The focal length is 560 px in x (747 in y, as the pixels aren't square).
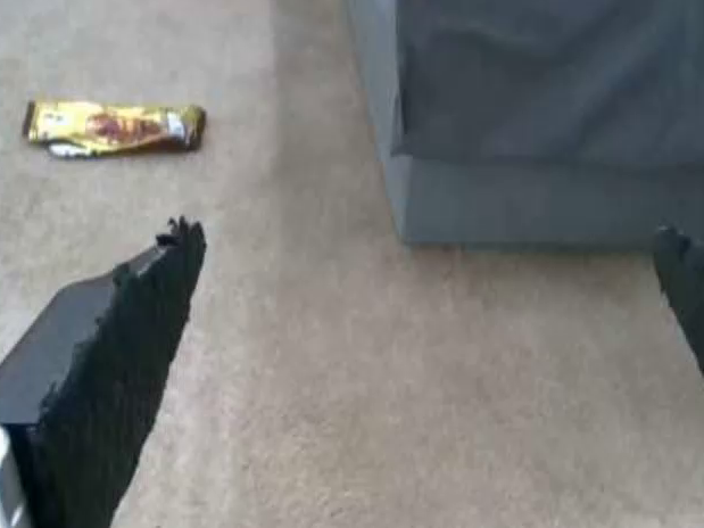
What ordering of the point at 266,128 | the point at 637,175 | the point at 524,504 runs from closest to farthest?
the point at 524,504, the point at 637,175, the point at 266,128

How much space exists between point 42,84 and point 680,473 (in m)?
0.83

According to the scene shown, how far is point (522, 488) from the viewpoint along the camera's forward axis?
0.45 m

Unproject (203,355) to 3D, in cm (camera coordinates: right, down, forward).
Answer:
(-13.3, 6.2, 51.0)

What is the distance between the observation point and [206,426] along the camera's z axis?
46.5 cm

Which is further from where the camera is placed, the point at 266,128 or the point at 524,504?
the point at 266,128

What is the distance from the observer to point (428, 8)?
1.432 feet

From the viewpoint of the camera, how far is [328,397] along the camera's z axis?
492 mm

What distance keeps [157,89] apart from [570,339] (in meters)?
0.60

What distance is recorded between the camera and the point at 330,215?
65.1 cm

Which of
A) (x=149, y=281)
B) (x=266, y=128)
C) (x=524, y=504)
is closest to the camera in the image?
(x=149, y=281)

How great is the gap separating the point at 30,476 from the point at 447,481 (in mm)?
415

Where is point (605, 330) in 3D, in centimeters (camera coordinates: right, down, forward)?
(26.9, 5.3, 57.0)

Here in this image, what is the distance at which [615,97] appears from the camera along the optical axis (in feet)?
1.60

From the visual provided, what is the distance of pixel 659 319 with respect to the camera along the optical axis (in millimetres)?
587

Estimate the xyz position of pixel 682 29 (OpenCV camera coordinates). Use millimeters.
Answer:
(290, -155, 462)

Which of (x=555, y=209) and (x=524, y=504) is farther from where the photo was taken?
(x=555, y=209)

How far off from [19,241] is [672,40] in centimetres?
64.2

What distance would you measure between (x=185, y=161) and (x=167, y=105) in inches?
4.35

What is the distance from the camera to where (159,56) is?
2.793ft

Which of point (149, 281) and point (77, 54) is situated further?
point (77, 54)

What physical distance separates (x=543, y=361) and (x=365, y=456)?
0.654ft

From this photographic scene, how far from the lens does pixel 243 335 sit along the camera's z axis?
528 millimetres
